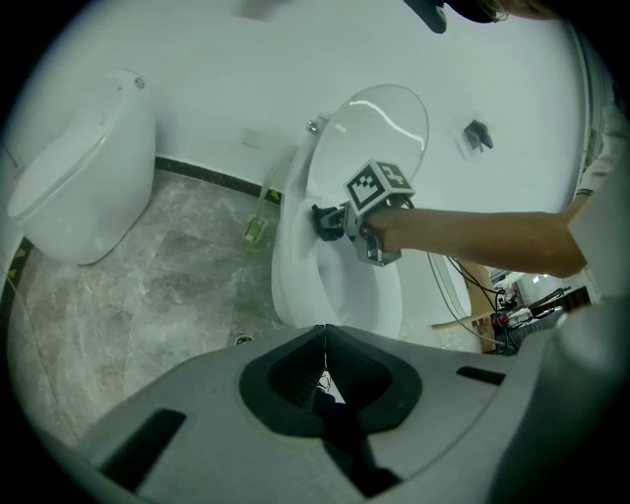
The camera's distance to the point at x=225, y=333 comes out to 46.7 centimetres.
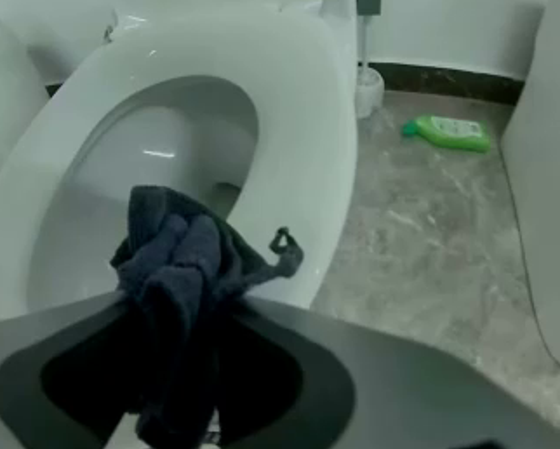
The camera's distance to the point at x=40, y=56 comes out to 67.1 centimetres.
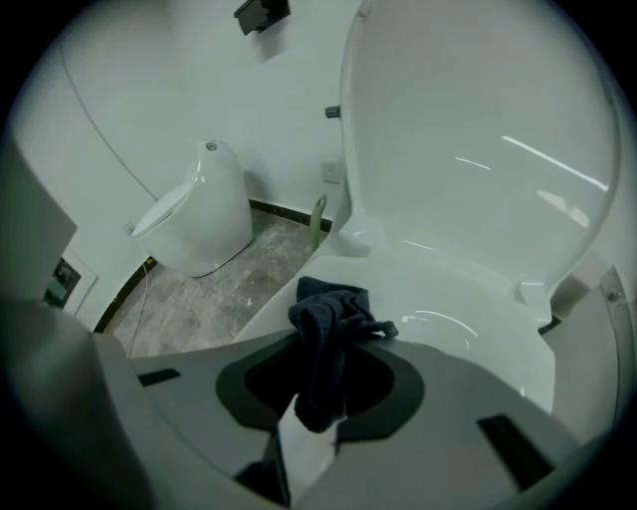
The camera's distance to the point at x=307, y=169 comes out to 63.1 centimetres.
